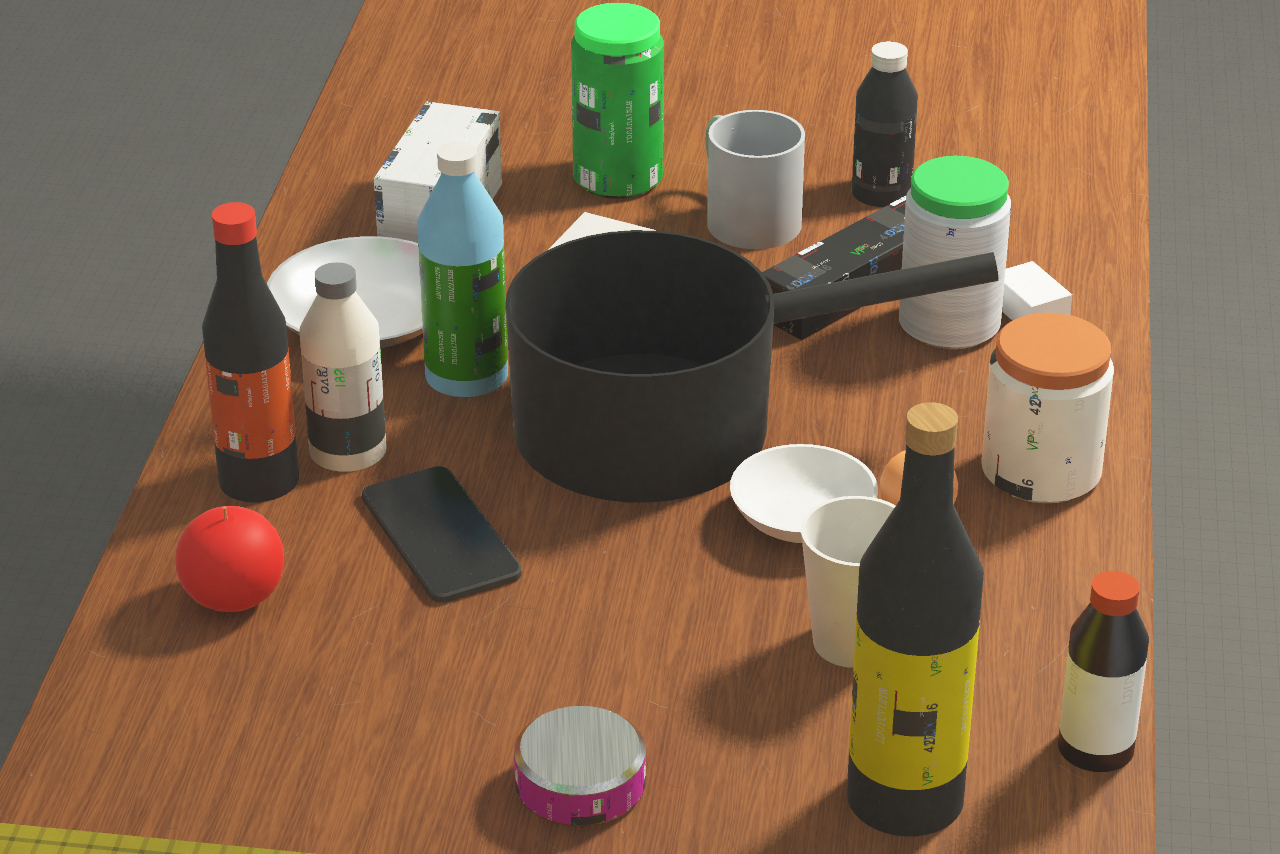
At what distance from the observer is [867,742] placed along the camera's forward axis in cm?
179.9

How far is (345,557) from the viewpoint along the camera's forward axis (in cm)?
206.3

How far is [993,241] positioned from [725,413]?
0.929 ft

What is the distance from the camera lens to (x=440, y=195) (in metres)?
2.145

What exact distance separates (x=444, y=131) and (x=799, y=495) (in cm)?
51.1

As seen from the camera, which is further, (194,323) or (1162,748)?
(194,323)

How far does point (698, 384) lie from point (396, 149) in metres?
0.459

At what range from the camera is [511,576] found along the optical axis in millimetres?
2034

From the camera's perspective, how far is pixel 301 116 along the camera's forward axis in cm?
418.0

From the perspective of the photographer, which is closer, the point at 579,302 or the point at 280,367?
the point at 280,367

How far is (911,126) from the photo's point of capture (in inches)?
95.45

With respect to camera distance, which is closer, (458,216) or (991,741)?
(991,741)

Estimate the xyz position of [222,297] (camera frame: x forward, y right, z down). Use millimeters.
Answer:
(2030, -296, -92)

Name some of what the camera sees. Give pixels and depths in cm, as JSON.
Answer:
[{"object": "bottle", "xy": [462, 279], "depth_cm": 216.4}]

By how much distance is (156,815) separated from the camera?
1844mm

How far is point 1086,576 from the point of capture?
204.4 centimetres

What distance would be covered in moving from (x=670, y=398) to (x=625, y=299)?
0.650 ft

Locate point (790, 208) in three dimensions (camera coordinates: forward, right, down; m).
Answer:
(2.394, 0.126, -0.183)
